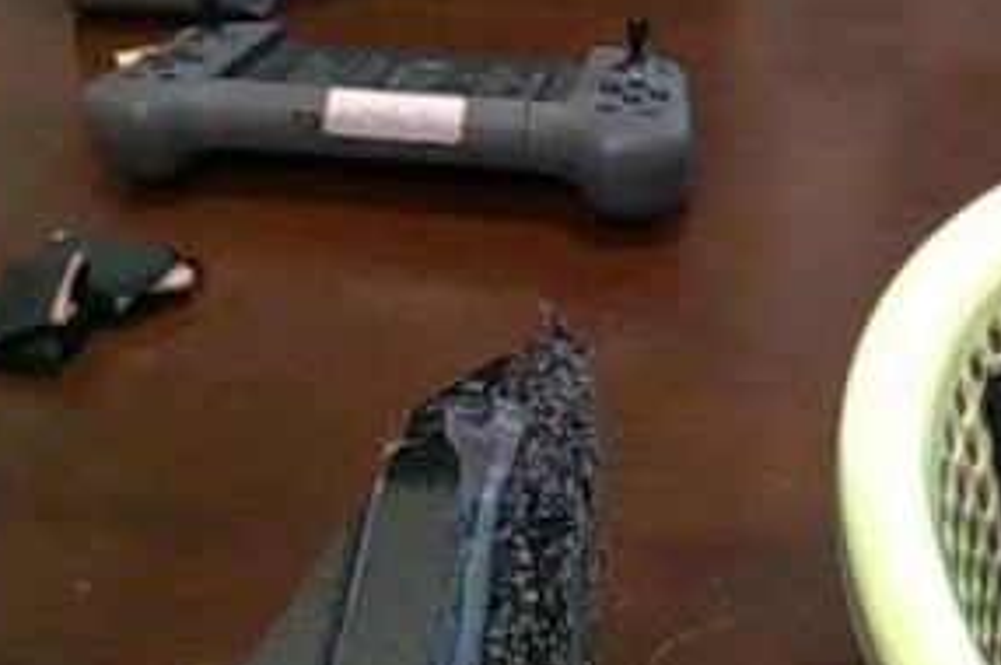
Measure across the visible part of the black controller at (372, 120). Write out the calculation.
True size ≈ 20.6 cm
Edge pixels: (92, 120), (691, 120)
Size in the image = 691 − 92 = 599 px
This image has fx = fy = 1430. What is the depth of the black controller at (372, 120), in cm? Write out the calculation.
Distance = focal length × true size ÷ size in the image = 1430 × 20.6 ÷ 599 = 49.2 cm
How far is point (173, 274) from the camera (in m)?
0.445
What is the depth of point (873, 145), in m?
0.551
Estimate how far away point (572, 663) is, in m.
0.087
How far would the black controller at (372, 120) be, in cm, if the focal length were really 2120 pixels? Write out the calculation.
Distance = focal length × true size ÷ size in the image = 2120 × 20.6 ÷ 599 = 72.9 cm
